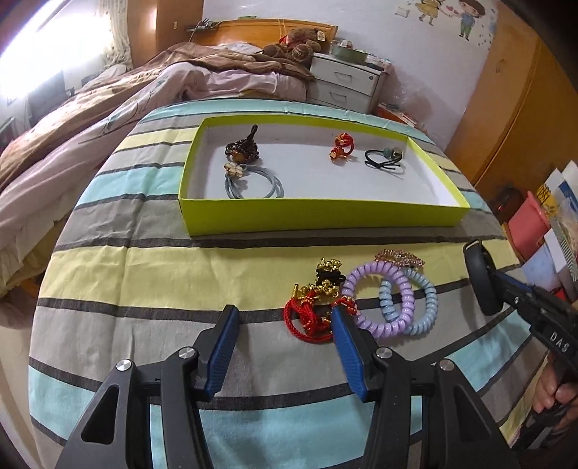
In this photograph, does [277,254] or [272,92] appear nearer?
[277,254]

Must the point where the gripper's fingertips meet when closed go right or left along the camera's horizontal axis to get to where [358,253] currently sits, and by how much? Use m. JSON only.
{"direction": "right", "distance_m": 0.055}

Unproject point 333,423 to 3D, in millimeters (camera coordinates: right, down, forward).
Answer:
(26, 93, 93)

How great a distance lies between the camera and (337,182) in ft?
0.678

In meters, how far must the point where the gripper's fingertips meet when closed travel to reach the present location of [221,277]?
0.045

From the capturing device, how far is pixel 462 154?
33.96 inches

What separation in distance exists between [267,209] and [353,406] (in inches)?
5.16

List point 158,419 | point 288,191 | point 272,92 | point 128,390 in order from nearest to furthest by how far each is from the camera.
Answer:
point 128,390 < point 158,419 < point 288,191 < point 272,92

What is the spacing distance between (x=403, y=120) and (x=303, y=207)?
4.849 feet

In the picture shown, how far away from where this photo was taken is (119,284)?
0.116 m

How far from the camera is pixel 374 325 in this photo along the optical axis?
12.0cm

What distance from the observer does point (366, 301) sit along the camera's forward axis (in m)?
0.140

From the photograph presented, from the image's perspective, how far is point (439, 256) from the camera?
17.7 centimetres

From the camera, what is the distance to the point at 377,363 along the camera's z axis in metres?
0.071

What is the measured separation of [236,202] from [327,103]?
130.9 cm

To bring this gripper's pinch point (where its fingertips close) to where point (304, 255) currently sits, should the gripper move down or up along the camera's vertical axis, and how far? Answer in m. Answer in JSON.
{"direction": "up", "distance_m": 0.033}

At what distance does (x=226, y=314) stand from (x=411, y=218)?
0.170 metres

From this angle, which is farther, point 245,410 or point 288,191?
point 288,191

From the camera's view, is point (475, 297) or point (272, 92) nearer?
point (475, 297)

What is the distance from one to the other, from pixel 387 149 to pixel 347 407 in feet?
0.965

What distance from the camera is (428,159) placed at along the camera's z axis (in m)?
0.231

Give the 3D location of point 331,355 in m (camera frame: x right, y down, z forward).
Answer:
(0.026, 0.060, 0.117)

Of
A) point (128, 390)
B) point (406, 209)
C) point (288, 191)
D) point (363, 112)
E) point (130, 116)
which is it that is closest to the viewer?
point (128, 390)

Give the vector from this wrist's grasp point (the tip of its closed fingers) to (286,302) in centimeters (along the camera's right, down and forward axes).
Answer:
(0.0, -0.4, 0.2)

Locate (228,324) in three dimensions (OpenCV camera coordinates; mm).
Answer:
(-28, 34, 100)

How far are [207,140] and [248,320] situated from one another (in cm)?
19.9

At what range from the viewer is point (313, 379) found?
10.8cm
